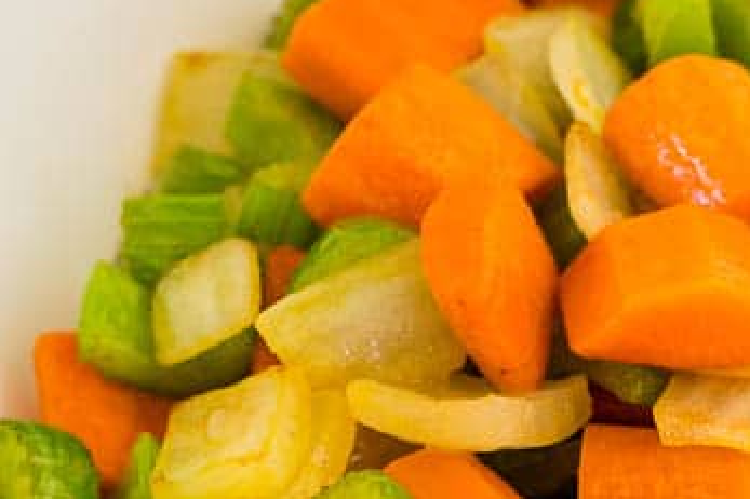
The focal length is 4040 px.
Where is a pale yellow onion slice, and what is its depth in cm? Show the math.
Location: (474, 413)
Endpoints: (351, 409), (591, 415)
Span in pixels = sqrt((591 - 351)**2 + (415 - 409)**2) = 240 px
Real span ~ 2.7 cm
Distance = focal length * real span / span in pixels = 4040 * 2.7 / 240 = 45.5 cm
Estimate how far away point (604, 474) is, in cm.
46.0
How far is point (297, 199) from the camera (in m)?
0.504
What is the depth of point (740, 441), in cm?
45.9
